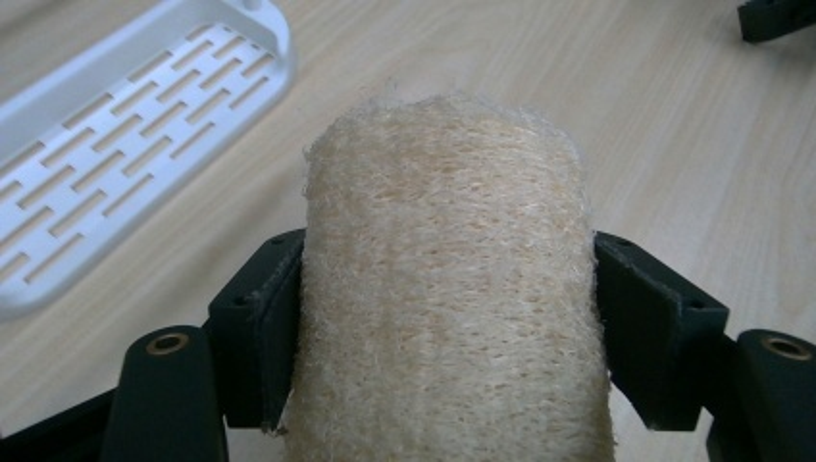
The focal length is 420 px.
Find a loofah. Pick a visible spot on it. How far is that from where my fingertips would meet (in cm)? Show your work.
Where the fingertips would meet: pixel (443, 258), depth: about 11.4 cm
Loofah: pixel (451, 368), depth: about 5.3 cm
Ahead = object depth - fingertip depth = 5.3 - 11.4 = -6.1 cm
Right of the fingertips: about -0.4 cm
Down from the fingertips: about 1.0 cm
Straight-line distance = sqrt(ahead^2 + right^2 + down^2) = sqrt((-6.1)^2 + (-0.4)^2 + 1.0^2) = 6.2 cm
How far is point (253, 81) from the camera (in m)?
0.183
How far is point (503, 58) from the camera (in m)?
0.201
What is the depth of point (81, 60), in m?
0.166
